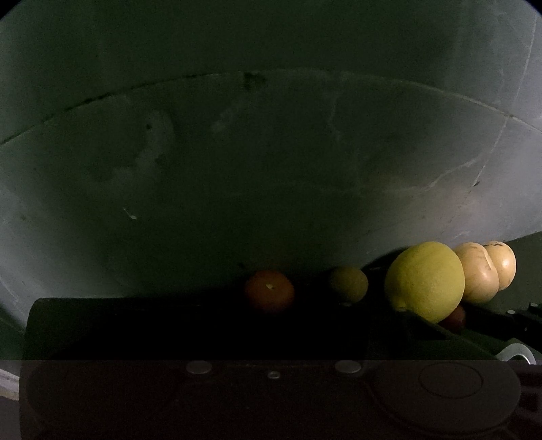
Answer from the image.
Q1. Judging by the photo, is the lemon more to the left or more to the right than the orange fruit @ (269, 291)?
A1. Right

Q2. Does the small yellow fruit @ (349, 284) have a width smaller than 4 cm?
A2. Yep

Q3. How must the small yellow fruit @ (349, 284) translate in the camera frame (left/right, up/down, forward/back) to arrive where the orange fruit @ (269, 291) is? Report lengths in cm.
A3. Left 4.2 cm, down 0.0 cm, back 1.0 cm

